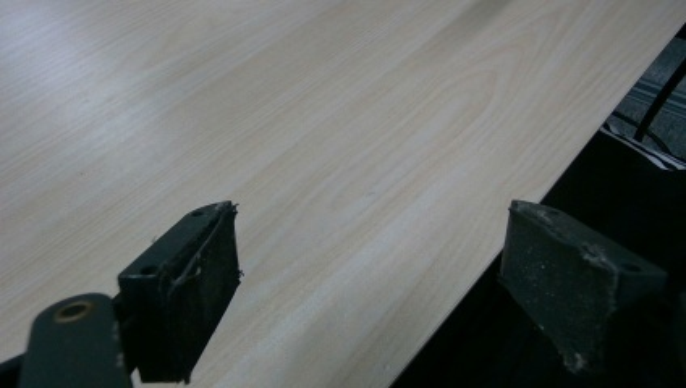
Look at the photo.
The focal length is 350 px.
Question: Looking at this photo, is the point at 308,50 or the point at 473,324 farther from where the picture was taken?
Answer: point at 308,50

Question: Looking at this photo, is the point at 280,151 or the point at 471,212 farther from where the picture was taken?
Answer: point at 280,151

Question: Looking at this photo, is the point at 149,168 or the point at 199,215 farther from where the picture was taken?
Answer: point at 149,168

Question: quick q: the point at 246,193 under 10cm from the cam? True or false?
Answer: False

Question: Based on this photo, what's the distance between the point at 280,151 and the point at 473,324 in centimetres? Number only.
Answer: 12.1

